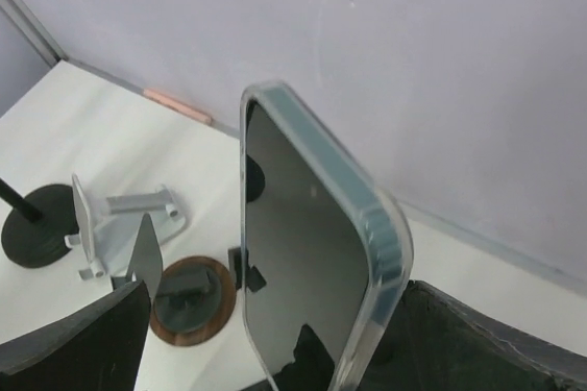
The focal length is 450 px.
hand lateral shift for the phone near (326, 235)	0.013 metres right.
